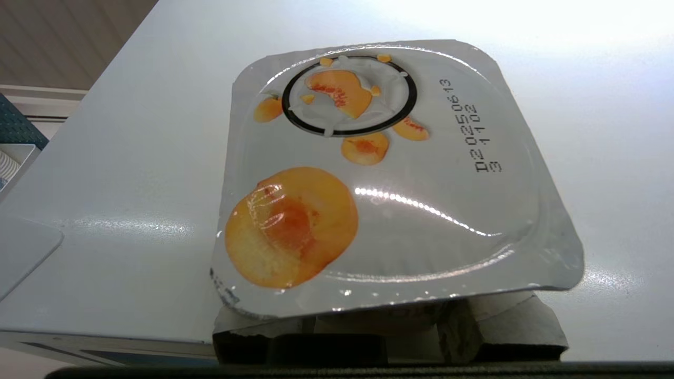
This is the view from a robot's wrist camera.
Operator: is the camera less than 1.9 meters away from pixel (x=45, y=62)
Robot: yep
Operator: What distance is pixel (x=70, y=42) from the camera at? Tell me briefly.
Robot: Estimated at 0.779 meters.
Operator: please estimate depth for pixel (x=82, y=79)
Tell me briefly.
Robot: Depth: 0.868 meters.
